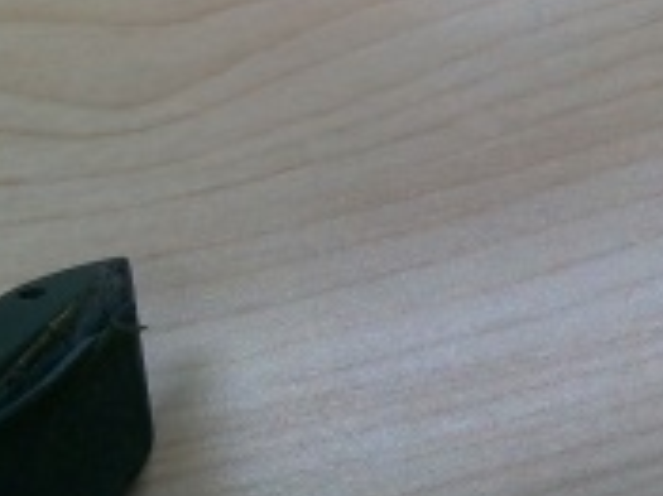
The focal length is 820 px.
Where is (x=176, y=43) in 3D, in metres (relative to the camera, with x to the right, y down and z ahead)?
(-0.022, -0.030, 0.125)

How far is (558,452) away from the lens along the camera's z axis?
0.09 metres

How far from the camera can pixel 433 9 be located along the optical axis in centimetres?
12.1

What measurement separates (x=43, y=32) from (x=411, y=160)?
5.9 cm

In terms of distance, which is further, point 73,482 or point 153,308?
point 153,308

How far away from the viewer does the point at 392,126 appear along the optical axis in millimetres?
113

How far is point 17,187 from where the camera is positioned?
0.12 meters

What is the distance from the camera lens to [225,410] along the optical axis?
0.10 metres

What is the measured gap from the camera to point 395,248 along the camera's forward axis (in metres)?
0.10

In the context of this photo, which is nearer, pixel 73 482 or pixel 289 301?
pixel 73 482

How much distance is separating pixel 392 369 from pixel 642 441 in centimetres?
3.0

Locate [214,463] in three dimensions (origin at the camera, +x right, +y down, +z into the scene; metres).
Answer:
(-0.013, 0.025, 0.096)

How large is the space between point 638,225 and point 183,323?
0.06 meters

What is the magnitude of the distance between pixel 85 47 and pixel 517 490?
88mm

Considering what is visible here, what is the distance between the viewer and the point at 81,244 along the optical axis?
11.1 centimetres

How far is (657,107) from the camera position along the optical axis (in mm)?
108

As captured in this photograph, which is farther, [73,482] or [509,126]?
[509,126]

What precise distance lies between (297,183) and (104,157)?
0.089 feet

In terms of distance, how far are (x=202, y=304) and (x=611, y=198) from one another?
54 millimetres

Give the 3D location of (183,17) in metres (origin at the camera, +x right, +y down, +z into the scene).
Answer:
(-0.021, -0.034, 0.127)

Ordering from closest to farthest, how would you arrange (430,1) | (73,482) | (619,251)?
(73,482) → (619,251) → (430,1)

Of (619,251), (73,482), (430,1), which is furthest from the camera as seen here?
(430,1)

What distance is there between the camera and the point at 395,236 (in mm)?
105
